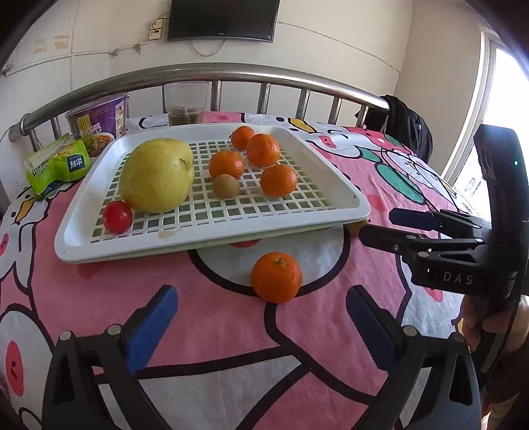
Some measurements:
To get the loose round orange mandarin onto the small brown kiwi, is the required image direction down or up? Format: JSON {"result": "up"}
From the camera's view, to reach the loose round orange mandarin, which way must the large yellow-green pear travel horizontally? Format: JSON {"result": "right"}
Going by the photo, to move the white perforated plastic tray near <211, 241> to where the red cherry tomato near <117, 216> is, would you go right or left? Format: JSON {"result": "left"}
